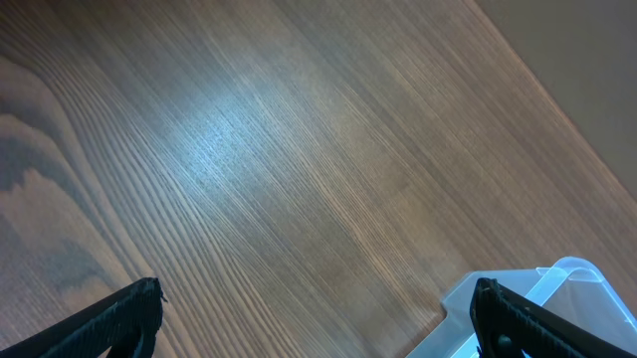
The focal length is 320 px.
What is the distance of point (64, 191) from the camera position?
12.91 inches

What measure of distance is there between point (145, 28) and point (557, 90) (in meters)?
0.574

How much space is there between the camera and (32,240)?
31.4 centimetres

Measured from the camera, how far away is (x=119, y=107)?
355mm

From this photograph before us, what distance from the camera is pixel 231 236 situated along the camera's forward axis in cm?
35.0

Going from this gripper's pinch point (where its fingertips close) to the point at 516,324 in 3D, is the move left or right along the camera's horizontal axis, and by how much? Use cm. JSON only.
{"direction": "right", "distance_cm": 4.7}

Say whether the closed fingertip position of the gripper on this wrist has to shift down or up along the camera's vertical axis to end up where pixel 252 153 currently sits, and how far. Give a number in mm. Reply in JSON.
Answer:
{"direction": "up", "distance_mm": 64}

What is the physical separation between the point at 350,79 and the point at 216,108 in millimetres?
173

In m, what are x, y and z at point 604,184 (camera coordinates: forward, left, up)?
(0.464, -0.414, -0.007)

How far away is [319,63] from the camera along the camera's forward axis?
415 millimetres

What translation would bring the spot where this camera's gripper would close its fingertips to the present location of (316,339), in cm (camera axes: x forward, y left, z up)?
(25.0, 0.3, -13.8)

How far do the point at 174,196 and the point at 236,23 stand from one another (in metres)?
0.228

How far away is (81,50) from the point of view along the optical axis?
1.181 feet

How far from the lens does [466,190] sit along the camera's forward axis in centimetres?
41.7

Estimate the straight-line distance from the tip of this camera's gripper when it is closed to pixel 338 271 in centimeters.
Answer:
27.9

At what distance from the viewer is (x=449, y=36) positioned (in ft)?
1.524

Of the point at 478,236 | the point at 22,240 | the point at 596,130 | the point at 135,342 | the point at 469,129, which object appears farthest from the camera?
the point at 596,130

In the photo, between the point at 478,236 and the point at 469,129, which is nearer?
the point at 478,236

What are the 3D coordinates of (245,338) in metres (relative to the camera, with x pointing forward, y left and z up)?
(0.332, 0.077, -0.164)

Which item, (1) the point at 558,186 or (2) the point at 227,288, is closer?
(2) the point at 227,288

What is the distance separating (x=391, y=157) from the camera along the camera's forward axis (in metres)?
0.407

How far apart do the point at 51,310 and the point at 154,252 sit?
103 mm

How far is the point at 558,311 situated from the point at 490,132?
0.231 metres

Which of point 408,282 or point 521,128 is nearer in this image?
point 408,282

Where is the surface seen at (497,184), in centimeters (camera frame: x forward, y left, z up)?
(42.9, -23.7, -0.6)

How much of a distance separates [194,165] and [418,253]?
279mm

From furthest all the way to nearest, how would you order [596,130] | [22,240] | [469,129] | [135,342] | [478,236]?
[596,130], [469,129], [478,236], [22,240], [135,342]
